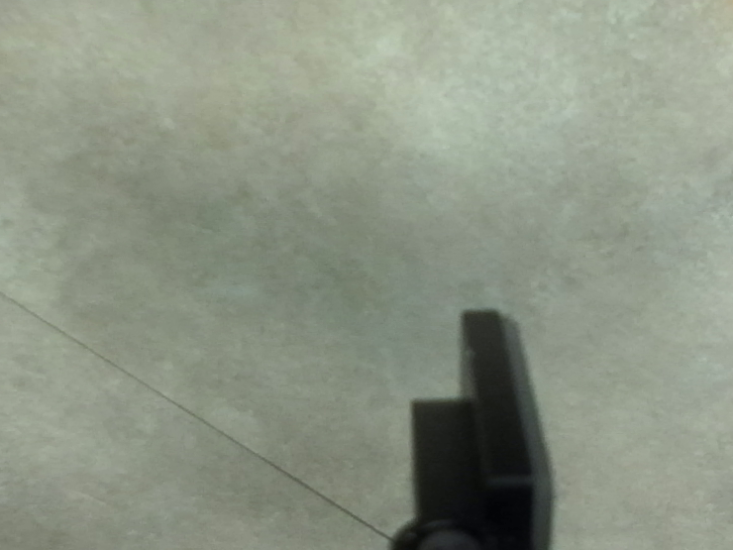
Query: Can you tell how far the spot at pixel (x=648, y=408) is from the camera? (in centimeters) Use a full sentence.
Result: The photo places the spot at pixel (x=648, y=408) at a depth of 28 cm.
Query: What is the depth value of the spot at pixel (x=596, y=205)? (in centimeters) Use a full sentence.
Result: The range from the camera to the spot at pixel (x=596, y=205) is 25 cm.
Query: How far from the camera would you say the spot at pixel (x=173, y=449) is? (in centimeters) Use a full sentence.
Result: The camera's distance to the spot at pixel (x=173, y=449) comes out to 29 cm.
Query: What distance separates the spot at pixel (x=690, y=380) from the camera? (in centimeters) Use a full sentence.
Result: In camera coordinates, the spot at pixel (x=690, y=380) has a depth of 27 cm.
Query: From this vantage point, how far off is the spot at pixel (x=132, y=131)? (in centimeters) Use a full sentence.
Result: The range from the camera to the spot at pixel (x=132, y=131) is 24 cm.
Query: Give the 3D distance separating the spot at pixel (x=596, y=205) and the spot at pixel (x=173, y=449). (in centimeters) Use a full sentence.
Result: From the spot at pixel (x=596, y=205) to the spot at pixel (x=173, y=449) it is 13 cm.
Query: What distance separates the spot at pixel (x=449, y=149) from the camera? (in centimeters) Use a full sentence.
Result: Relative to the camera, the spot at pixel (x=449, y=149) sits at a depth of 24 cm.
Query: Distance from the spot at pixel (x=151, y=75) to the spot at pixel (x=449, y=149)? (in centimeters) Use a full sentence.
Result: The real-world distance between the spot at pixel (x=449, y=149) and the spot at pixel (x=151, y=75) is approximately 7 cm.
